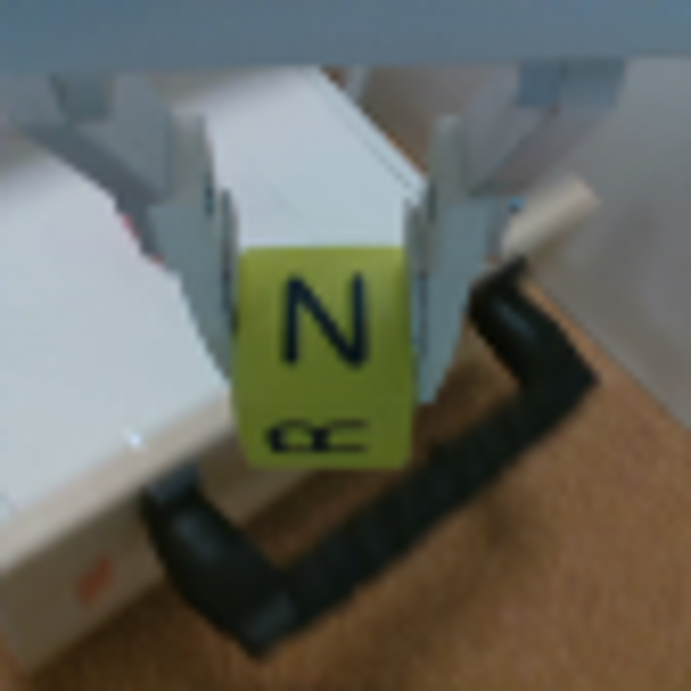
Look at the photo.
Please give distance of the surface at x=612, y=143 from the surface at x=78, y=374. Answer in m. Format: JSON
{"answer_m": 0.328}
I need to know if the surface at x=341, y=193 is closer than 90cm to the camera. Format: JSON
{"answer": true}
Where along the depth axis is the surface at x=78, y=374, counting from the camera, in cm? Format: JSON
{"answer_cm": 40.4}
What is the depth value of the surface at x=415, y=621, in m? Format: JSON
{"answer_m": 0.472}
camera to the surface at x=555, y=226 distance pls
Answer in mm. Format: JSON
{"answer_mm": 404}
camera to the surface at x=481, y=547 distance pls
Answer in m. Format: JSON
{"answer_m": 0.504}
